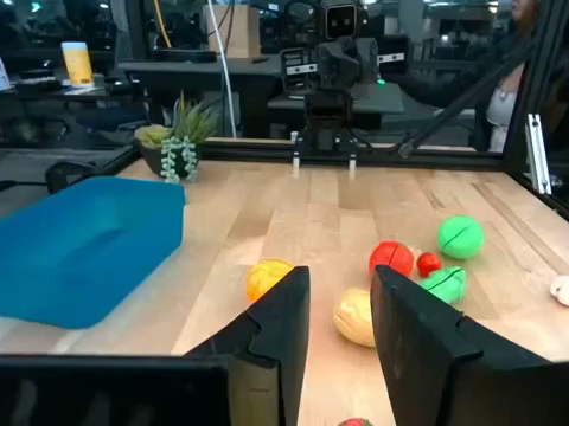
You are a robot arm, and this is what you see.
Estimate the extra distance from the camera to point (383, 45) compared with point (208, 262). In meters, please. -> Approximately 0.116 m
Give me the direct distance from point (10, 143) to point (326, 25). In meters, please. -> Approximately 4.045 m
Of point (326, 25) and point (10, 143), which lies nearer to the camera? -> Point (326, 25)
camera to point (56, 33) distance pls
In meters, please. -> Approximately 3.179 m
